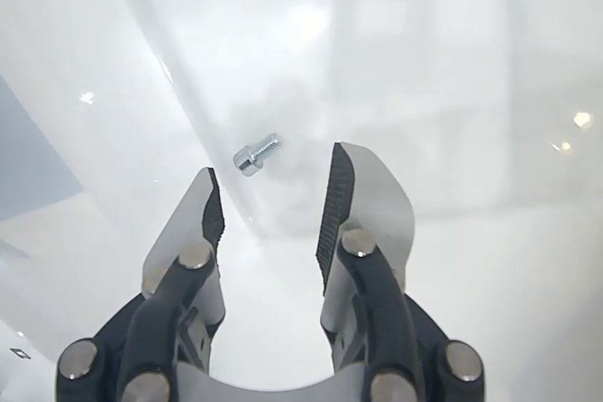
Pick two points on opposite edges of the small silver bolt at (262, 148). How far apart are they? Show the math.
True span ~ 2.7 cm
Opposite edges: (239, 169), (278, 134)
Apparent span = sqrt((278 - 239)**2 + (169 - 134)**2) = 52 px
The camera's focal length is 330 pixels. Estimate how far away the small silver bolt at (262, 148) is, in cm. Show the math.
Depth = focal length * true span / apparent span = 330 * 2.7 / 52 = 17.1 cm
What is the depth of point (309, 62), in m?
0.134
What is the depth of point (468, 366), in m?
0.065
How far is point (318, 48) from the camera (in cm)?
13.0
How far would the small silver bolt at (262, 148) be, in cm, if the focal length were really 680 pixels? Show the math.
Depth = focal length * true span / apparent span = 680 * 2.7 / 52 = 35.3 cm
